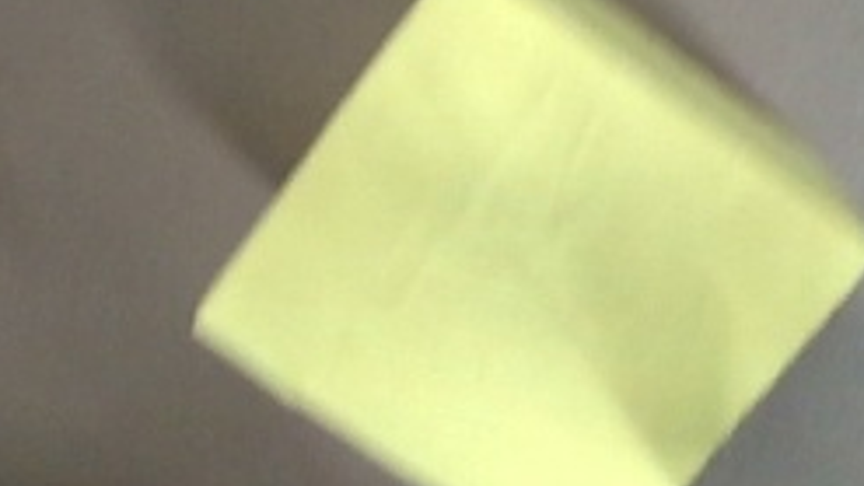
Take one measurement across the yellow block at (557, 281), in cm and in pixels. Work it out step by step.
Physical size: about 6.2 cm
Edge pixels: (334, 117), (740, 416)
Apparent size = sqrt((740 - 334)^2 + (416 - 117)^2) = 504 px
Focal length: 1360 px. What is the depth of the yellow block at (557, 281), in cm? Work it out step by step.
Distance from the camera = focal length * physical size / apparent size = 1360 * 6.2 / 504 = 16.7 cm
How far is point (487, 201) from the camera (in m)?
0.165
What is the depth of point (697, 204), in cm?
16.4
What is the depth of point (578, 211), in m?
0.165
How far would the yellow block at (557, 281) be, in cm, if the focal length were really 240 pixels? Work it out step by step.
Distance from the camera = focal length * physical size / apparent size = 240 * 6.2 / 504 = 3.0 cm
